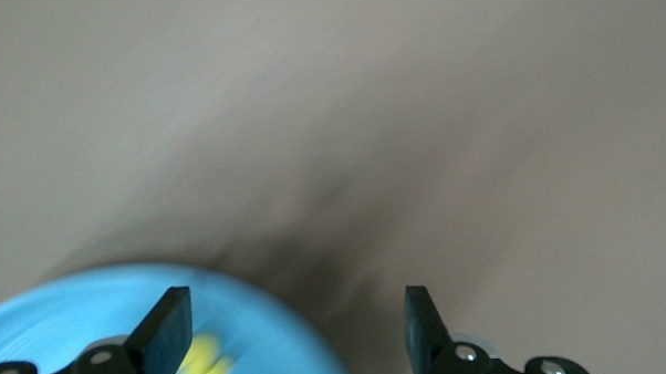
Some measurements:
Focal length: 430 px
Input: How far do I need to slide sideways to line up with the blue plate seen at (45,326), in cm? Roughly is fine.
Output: Left: 11 centimeters
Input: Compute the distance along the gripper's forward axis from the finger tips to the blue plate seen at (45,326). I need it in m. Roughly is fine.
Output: Approx. 0.01 meters
